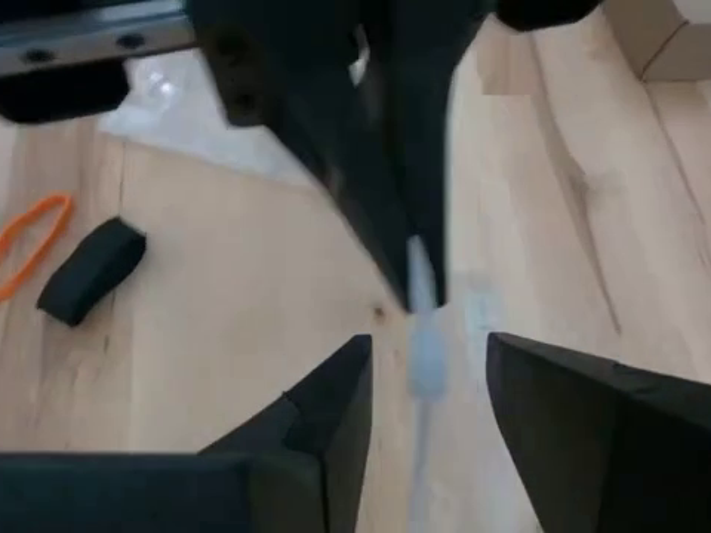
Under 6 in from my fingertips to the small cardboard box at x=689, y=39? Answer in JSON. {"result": false}
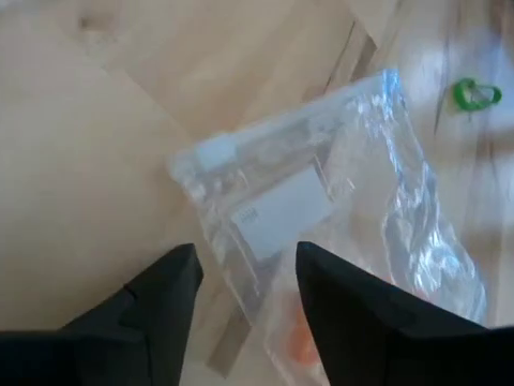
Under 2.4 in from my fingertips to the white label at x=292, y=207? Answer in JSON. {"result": true}
